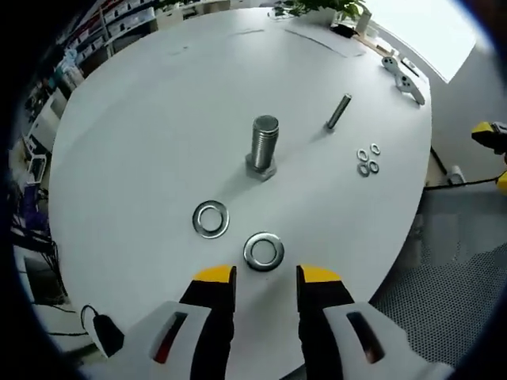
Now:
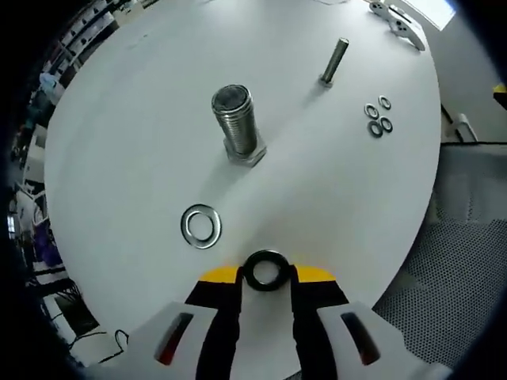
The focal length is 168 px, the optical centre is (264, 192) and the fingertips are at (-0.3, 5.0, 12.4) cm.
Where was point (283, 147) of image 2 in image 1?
[290, 171]
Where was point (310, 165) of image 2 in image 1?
[308, 188]
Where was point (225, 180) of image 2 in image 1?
[239, 186]
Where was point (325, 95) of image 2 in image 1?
[327, 137]
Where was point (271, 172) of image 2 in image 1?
[277, 188]
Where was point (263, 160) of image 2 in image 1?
[273, 177]
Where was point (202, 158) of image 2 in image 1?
[223, 166]
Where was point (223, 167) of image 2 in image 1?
[240, 175]
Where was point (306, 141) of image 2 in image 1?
[307, 169]
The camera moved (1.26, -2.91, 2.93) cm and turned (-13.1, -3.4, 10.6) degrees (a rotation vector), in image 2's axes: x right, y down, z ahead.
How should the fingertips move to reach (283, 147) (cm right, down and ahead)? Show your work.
Match in image 1: (290, 171)
Lens distortion: small
Without the rotation = (290, 171) rotated by (13.1, 3.4, -10.6) degrees = (294, 124)
Disparity in y = 124 − 147 = -23 px
Pixels from centre = 124 − 192 = -68 px
Depth = (focal length × move down − pixels from centre × move ahead) ÷ disparity = (168 × (-2.91) − (-68) × 2.93) ÷ (-23) = (-488.88 − (-199.24)) ÷ (-23) = -289.64 ÷ (-23) = 12.6 cm
Right of the camera = (x − centre x) × depth ÷ focal length = (283 − 264) × 12.6 ÷ 168 = 1.4 cm
Down from the camera = (y − centre y) × depth ÷ focal length = (147 − 192) × 12.6 ÷ 168 = -3.4 cm
From the fingertips = (right, down, depth) − fingertips = (1.4, -3.4, 12.6) − (-0.3, 5.0, 12.4) = (1.7, -8.4, 0.2) cm
Is that point where the fingertips would close? no
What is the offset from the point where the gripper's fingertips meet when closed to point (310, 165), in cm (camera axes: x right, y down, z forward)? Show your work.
Match in image 1: (308, 188)
Lens distortion: small
Without the rotation = (308, 188) rotated by (13.1, 3.4, -10.6) degrees = (315, 139)
Disparity in y = 139 − 165 = -26 px
Pixels from centre = 139 − 192 = -53 px
Depth = (focal length × move down − pixels from centre × move ahead) ÷ disparity = (168 × (-2.91) − (-53) × 2.93) ÷ (-26) = (-488.88 − (-155.29)) ÷ (-26) = -333.59 ÷ (-26) = 12.8 cm
Right of the camera ≈ 3.7 cm
Down from the camera ≈ -2.1 cm
From the fingertips = (right, down, depth) − fingertips = (3.7, -2.1, 12.8) − (-0.3, 5.0, 12.4) = (4.0, -7.1, 0.4) cm
Is that point where the fingertips would close? no
